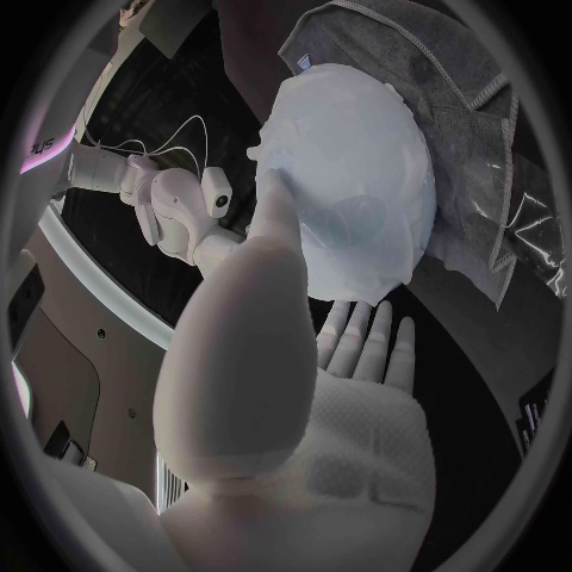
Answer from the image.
Pixel (150, 309) appears at a camera distance of 1.32 metres.
